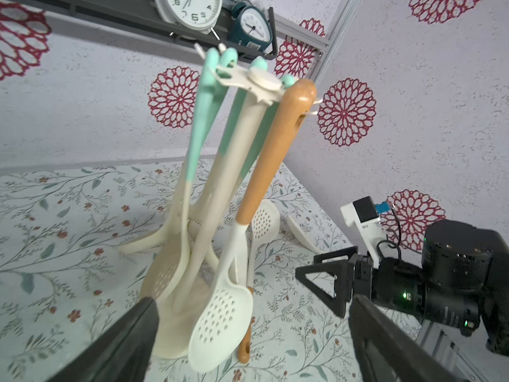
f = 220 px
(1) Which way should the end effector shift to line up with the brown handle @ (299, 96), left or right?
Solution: right
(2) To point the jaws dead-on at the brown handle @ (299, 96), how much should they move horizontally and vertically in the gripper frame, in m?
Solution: right 0.026 m and up 0.071 m
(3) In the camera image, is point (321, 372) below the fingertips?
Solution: yes
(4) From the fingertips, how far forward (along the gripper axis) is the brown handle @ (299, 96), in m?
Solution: about 0.089 m
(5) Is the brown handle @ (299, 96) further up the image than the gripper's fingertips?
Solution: yes
